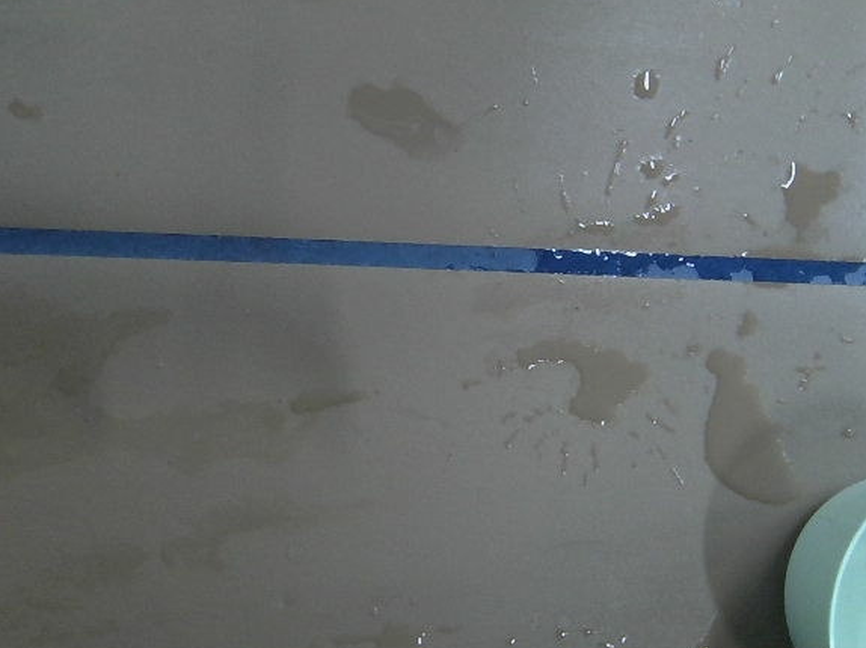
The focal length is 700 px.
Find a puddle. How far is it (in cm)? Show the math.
Pixel: (746, 457)
Edges: (721, 350), (757, 501)
Span in the image = √((757 - 721)² + (501 - 350)²) = 155 px
Real span ≈ 6.4 cm
Depth = focal length · real span / span in the image = 700 · 6.4 / 155 = 28.9 cm
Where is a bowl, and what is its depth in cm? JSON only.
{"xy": [857, 582], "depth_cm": 29.0}
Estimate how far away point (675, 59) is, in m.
0.297
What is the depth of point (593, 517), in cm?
28.2
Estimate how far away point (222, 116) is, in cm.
27.2
